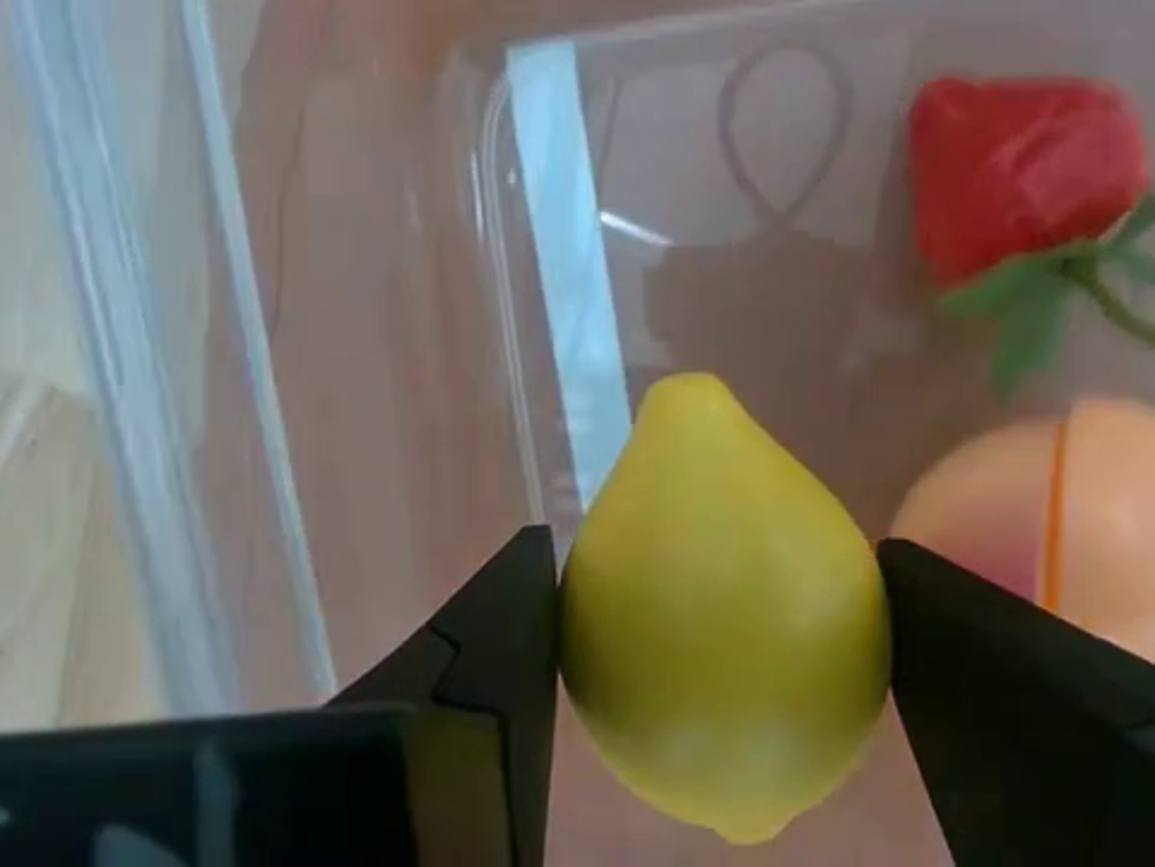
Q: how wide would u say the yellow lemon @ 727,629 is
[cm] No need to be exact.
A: About 4 cm.
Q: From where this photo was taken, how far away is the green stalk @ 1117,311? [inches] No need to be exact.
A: About 5 in.
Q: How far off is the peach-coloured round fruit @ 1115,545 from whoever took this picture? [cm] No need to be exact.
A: That's 10 cm.
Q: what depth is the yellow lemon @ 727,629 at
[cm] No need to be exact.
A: Looks like 8 cm.
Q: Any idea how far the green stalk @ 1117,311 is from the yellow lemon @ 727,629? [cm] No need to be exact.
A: Somewhere around 9 cm.
